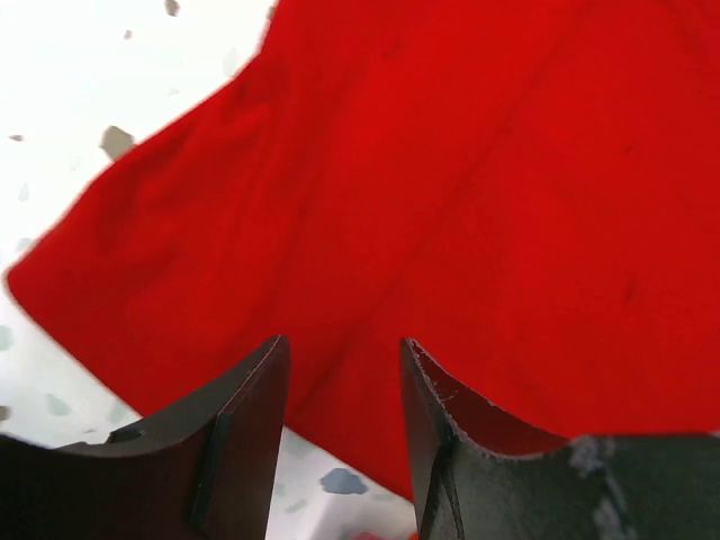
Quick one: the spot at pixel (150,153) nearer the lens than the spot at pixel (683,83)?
Yes
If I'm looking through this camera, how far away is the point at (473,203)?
20.4 cm or so.
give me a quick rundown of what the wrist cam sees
A large piece of red fabric lies across a white surface with scattered grey and brownish speckles. Two dark gripper fingers reach in from the bottom edge, and a small bit of something red shows between them at the very bottom.
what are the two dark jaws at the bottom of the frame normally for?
gripping and picking up objects
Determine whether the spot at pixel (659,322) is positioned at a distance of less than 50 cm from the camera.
Yes
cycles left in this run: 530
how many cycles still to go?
530 cycles
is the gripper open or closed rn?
open
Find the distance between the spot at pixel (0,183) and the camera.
It's roughly 18.5 cm from the lens.
